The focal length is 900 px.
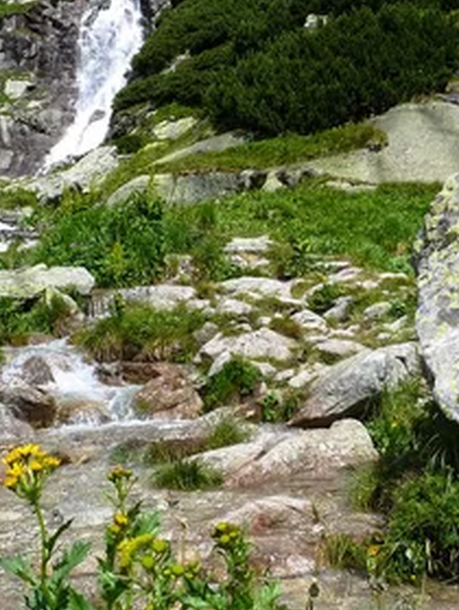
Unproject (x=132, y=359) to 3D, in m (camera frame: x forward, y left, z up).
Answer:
(10.47, 1.12, -0.63)

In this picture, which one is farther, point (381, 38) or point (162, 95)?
point (162, 95)

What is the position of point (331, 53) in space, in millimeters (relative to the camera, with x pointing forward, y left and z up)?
(23284, -2632, 6505)

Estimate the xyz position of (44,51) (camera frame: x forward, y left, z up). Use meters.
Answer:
(54.91, 11.21, 15.40)

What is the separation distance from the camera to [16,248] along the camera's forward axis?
51.5 ft

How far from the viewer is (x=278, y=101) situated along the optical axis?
2288 centimetres

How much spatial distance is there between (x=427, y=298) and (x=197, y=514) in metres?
2.05

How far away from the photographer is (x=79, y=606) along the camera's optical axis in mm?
2174

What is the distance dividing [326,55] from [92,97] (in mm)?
26559

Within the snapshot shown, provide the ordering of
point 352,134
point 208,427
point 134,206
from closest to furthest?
point 208,427 → point 134,206 → point 352,134

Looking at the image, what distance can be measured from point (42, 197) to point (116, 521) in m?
23.7

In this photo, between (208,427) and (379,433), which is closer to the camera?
(379,433)

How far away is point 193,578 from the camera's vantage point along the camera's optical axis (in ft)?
7.95

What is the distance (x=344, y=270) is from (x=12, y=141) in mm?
36007

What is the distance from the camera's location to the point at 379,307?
412 inches

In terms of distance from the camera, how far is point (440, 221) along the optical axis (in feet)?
20.8

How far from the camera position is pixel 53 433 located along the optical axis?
865 cm

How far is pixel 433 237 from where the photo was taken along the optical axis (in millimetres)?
6319

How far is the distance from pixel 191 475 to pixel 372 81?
16942 millimetres

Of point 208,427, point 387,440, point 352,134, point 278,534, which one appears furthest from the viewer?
point 352,134

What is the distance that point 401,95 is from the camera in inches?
858

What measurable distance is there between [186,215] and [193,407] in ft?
25.1

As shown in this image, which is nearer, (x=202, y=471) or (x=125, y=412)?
(x=202, y=471)
